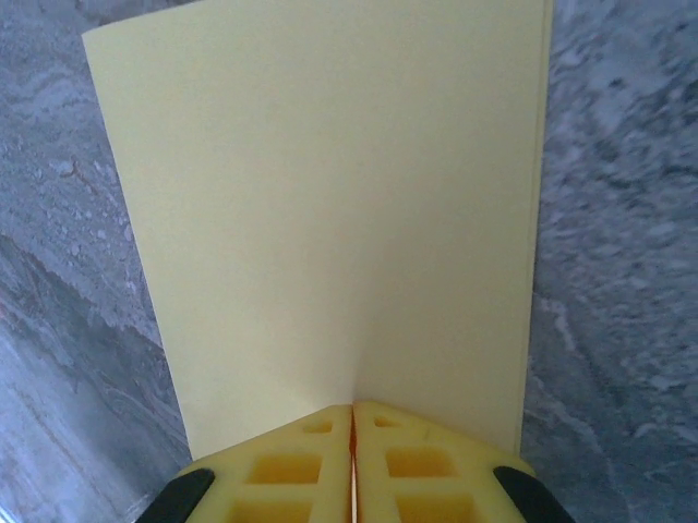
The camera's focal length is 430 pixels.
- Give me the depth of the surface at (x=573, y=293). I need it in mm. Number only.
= 61
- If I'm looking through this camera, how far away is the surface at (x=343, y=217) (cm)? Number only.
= 7.7
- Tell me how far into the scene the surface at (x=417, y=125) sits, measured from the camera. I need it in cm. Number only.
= 6.5
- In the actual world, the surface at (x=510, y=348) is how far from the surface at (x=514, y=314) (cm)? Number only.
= 0.6
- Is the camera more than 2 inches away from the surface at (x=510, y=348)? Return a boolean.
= true
